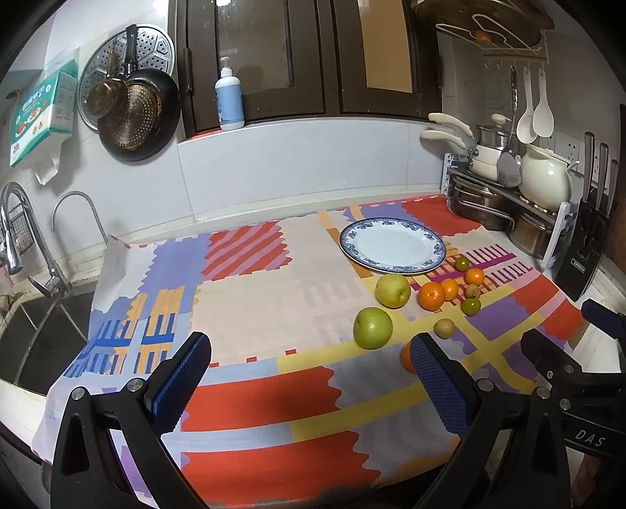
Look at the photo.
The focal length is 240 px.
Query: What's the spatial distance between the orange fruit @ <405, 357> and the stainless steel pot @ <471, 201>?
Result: 489 mm.
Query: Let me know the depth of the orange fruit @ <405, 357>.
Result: 247 mm.
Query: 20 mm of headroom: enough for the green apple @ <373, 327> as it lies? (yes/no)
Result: No.
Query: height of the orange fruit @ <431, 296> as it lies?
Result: 34 mm.
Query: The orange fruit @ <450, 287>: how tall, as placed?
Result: 26 mm.
